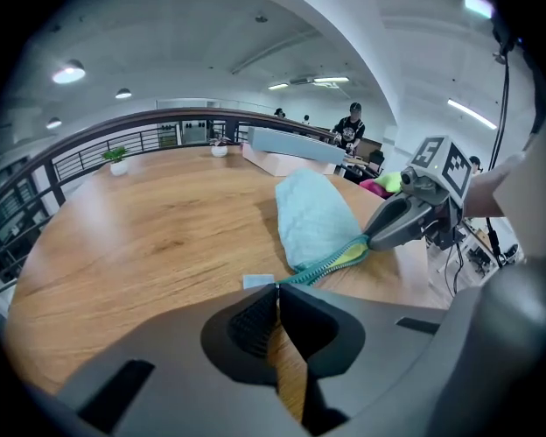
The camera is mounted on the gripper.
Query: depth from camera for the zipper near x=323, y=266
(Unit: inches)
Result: about 5.4 inches
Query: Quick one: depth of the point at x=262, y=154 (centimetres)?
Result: about 39.7 centimetres
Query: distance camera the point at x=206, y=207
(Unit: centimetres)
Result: about 20.8 centimetres
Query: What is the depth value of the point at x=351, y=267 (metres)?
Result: about 0.152 metres
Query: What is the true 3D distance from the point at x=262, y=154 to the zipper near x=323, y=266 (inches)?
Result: about 14.8 inches
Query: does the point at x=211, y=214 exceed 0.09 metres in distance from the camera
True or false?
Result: true
